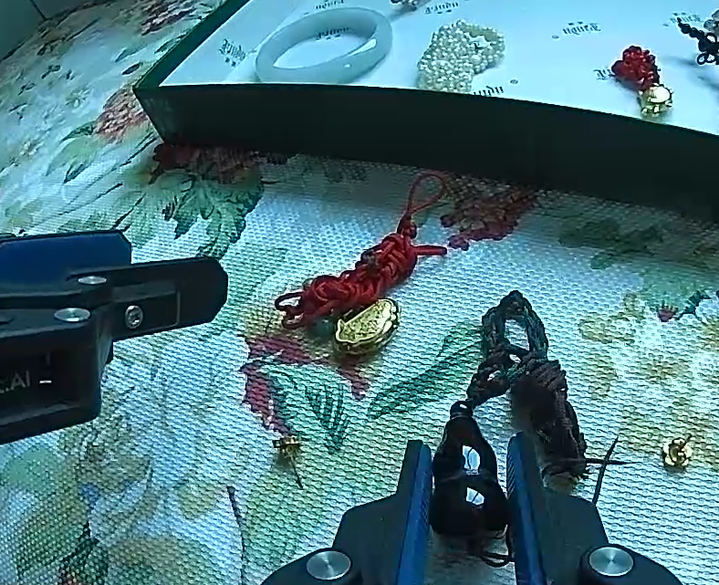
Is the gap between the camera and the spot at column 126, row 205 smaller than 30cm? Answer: yes
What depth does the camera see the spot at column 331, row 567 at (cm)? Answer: 7.7cm
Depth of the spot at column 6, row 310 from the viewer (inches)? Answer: 3.5in
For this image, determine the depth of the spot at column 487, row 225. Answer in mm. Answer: 177mm
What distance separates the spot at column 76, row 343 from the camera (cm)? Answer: 8.9cm
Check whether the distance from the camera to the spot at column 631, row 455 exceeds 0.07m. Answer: yes
